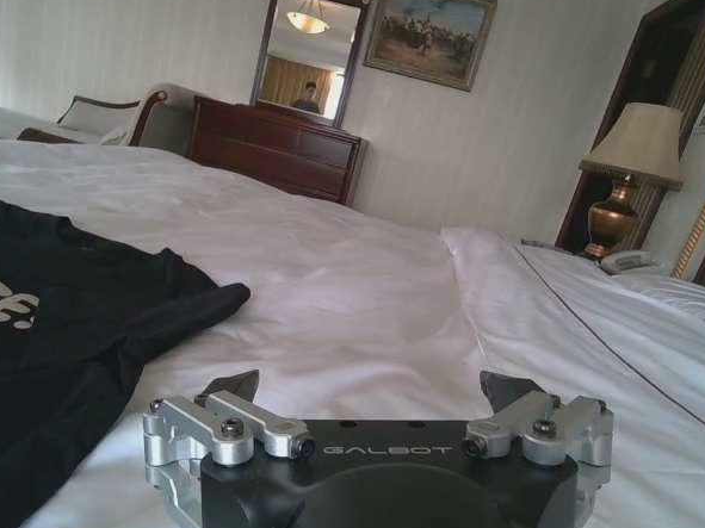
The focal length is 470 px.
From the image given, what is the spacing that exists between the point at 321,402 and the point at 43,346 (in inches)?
9.51

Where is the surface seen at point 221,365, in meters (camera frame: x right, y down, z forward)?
(-0.118, 0.091, 0.416)

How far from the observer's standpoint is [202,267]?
0.66 m

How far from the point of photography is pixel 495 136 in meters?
3.42

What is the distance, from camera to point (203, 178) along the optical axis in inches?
53.90

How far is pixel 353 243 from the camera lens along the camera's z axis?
1017 mm

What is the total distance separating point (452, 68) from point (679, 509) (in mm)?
3446

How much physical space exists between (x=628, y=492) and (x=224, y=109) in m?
3.23

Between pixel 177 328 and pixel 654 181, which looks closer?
pixel 177 328

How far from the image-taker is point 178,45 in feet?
11.62

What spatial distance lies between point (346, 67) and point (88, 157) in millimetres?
2531

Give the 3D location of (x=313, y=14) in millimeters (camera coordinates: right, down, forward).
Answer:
(-281, -1782, 3347)

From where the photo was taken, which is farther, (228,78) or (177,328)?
(228,78)

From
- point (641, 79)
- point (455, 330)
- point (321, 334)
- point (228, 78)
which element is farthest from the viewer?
point (228, 78)

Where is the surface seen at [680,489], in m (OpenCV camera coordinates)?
(0.239, 0.165, 0.336)

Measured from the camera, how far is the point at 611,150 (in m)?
2.12

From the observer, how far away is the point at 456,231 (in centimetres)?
151.2

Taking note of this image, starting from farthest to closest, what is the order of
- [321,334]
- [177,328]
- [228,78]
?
1. [228,78]
2. [321,334]
3. [177,328]

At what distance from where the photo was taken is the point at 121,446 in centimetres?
28.7

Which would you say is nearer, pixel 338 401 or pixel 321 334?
pixel 338 401

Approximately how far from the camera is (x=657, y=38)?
3.03 m

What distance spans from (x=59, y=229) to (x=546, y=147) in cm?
340.1

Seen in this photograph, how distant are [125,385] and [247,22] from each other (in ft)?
12.11
